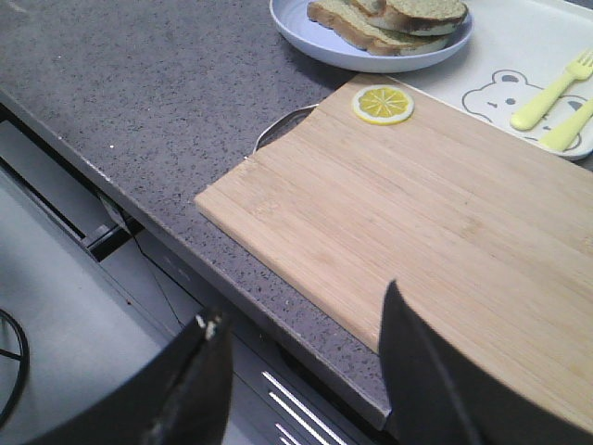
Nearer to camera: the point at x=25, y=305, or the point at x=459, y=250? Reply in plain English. Closer: the point at x=459, y=250
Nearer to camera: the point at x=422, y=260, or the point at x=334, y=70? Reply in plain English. Closer: the point at x=422, y=260
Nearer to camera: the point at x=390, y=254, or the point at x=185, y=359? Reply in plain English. Closer: the point at x=185, y=359
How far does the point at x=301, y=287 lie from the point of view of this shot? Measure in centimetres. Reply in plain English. Estimated at 32.7cm.
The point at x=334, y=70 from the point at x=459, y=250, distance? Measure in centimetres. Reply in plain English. ~26.3cm
